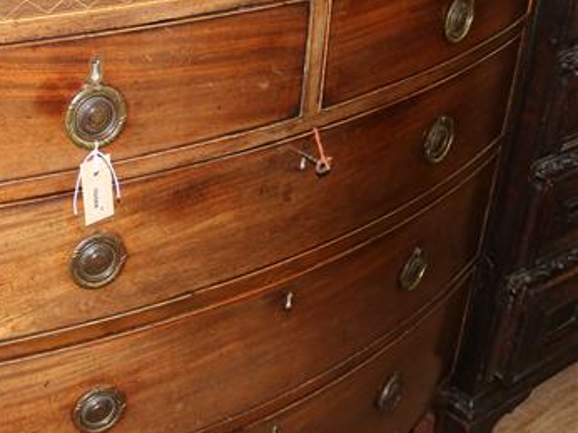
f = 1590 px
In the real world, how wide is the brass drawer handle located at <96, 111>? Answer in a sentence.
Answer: The physical width of the brass drawer handle located at <96, 111> comes out to 7 centimetres.
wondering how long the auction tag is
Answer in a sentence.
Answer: From one end to the other, the auction tag is roughly 8 centimetres.
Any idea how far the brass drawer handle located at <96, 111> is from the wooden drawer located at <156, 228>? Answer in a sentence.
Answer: In the real scene, the brass drawer handle located at <96, 111> and the wooden drawer located at <156, 228> are separated by 19 centimetres, point to point.
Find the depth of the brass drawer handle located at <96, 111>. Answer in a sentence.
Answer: Relative to the camera, the brass drawer handle located at <96, 111> sits at a depth of 174 centimetres.
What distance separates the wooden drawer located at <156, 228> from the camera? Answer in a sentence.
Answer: The estimated depth of the wooden drawer located at <156, 228> from the camera is 187 centimetres.
